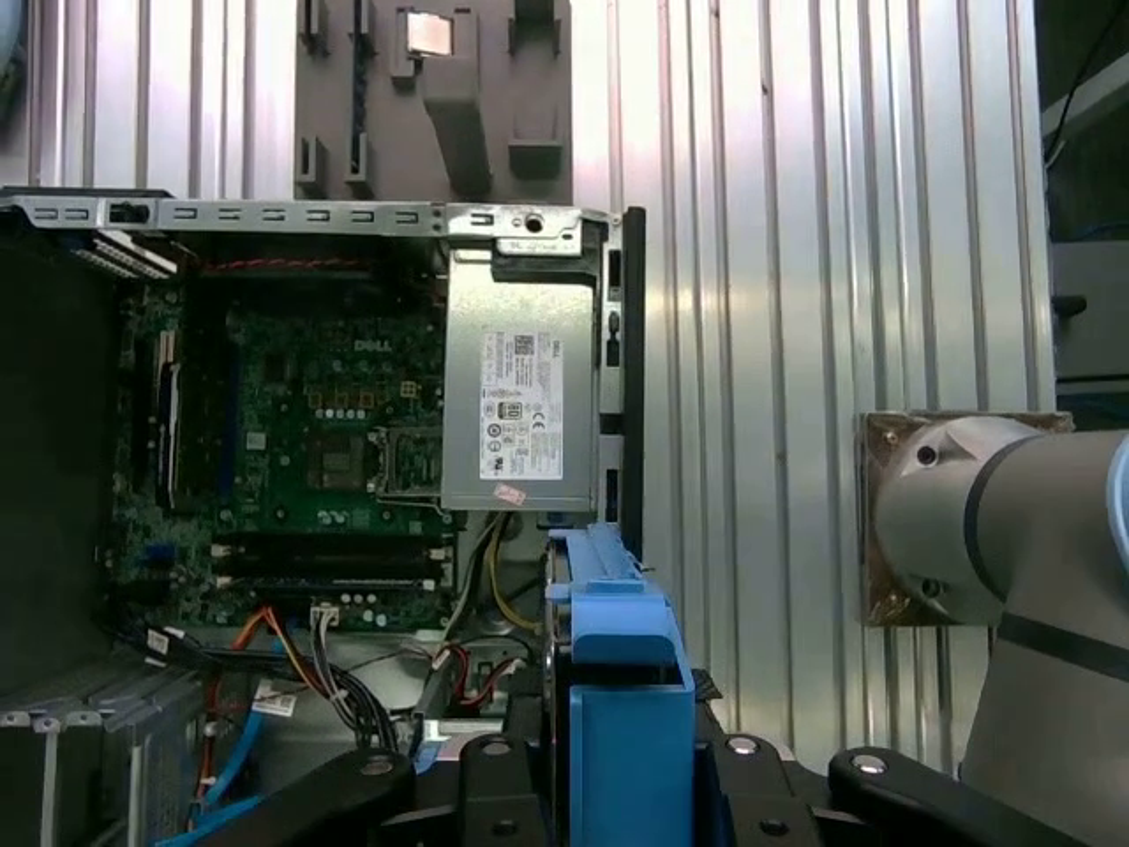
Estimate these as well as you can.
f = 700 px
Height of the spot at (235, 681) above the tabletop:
0.066 metres.
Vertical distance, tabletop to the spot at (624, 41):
0.000 metres.
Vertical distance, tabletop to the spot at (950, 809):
0.424 metres.
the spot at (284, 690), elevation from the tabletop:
0.061 metres.
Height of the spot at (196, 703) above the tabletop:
0.085 metres.
